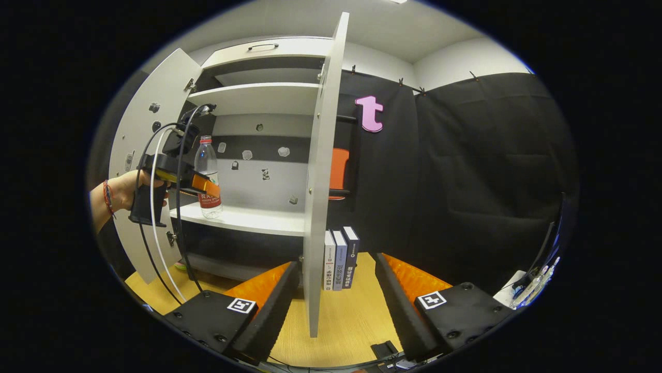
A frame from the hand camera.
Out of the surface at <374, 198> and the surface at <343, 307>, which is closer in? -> the surface at <343, 307>
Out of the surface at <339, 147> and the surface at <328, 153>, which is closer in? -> the surface at <328, 153>
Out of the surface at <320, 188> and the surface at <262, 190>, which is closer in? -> the surface at <320, 188>
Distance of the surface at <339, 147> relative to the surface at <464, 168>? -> roughly 704 millimeters
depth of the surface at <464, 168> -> roughly 667 millimeters
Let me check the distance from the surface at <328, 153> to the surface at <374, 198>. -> roughly 770 millimeters
